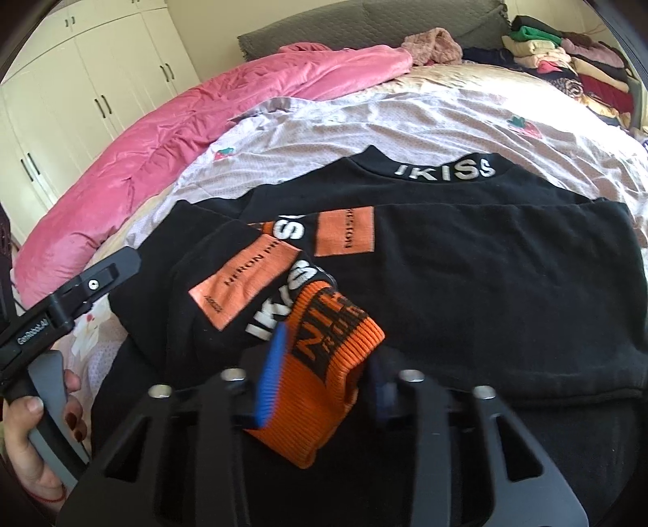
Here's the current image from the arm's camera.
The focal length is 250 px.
Q: Could you estimate how far the point at 459,138 is from the camera? Tell me briefly.
A: The camera is 24.3 cm from the point at 459,138.
Q: depth check: the point at 453,410 beyond the point at 112,276?
A: no
Q: What is the depth value of the point at 250,310? Tell me briefly.
A: I'd say 13.1 cm.
Q: Given the point at 287,209 and the point at 239,141, return the one farther from the camera. Tell me briefly.
A: The point at 239,141 is the farther one.
